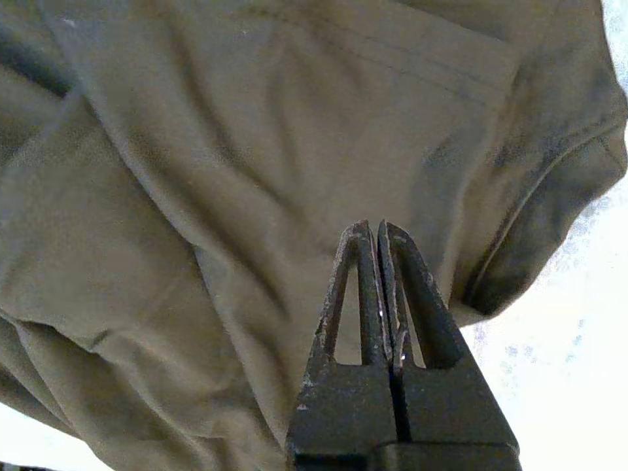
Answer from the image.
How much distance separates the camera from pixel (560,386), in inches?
Maybe 7.6 inches.
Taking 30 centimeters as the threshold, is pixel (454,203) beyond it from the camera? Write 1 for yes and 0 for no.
0
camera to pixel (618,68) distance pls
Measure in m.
Somewhere near 0.158 meters.
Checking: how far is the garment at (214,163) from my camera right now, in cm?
Roughly 16.2 centimeters from the viewpoint.
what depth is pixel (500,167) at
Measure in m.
It's roughly 0.171 meters from the lens.
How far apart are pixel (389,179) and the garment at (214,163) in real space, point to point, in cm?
Somewhere around 6.9 centimeters.
